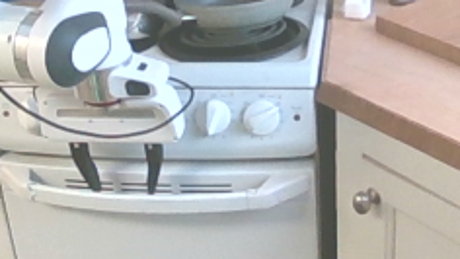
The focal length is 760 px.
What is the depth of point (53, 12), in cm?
89.7
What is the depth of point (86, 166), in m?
1.09
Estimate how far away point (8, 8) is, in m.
0.93
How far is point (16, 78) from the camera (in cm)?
91.8
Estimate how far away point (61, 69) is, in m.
0.88
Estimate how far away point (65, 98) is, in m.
1.04
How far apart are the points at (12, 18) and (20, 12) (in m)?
0.01
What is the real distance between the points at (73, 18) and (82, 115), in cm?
20.2
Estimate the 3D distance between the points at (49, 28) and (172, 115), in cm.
22.0
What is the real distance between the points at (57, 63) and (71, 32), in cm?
3.9
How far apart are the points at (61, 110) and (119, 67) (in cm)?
12.3
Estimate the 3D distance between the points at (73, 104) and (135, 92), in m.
0.11
